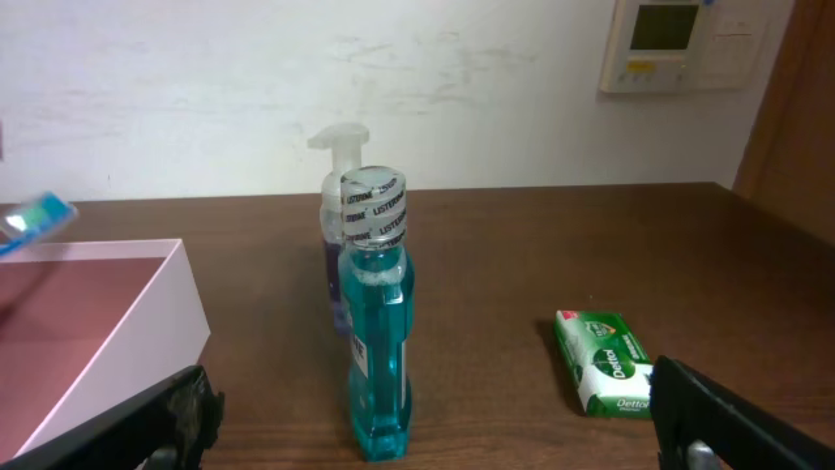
(1) To keep the green soap packet near (607, 359) from colliding with the teal mouthwash bottle near (375, 261), which sideways direction in the image should it not be moved, right or left?
Solution: left
(2) Rotate the picture so its right edge becomes the top. Is the green soap packet near (607, 359) now above or below the teal mouthwash bottle near (375, 261)?
Solution: above
